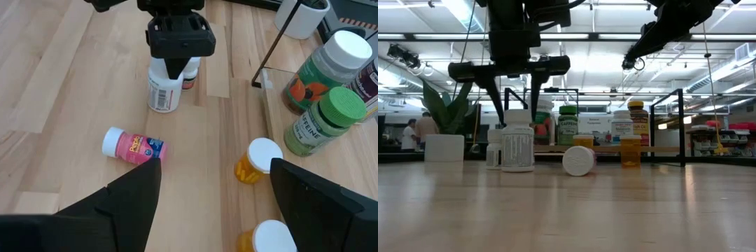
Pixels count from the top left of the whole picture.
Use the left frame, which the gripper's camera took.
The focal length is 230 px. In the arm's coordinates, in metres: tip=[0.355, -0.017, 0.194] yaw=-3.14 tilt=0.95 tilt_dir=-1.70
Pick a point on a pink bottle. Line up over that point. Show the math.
Pink bottle: at (134, 145)
Where the gripper would land: (175, 232)
Gap right in the image ≈ -0.060 m
Gap up in the image ≈ 0.091 m
Image right, in the arm's axes = (cos(yaw), sin(yaw)) = (cos(-3.14), sin(-3.14)) = (-1.000, -0.002)
Image up, in the arm's axes = (-sin(yaw), cos(yaw)) = (0.002, -1.000)
Move = gap right × image right + gap up × image up = -0.060 × (-1.000, -0.002) + 0.091 × (0.002, -1.000) = (0.060, -0.091) m
Target = tip + move = (0.355, -0.017) + (0.060, -0.091) = (0.415, -0.108) m
Distance to move = √(0.060² + (-0.091)²) = 0.109 m
Lined up to begin with (within 0.02 m)? 0.109 ≥ 0.02, so no
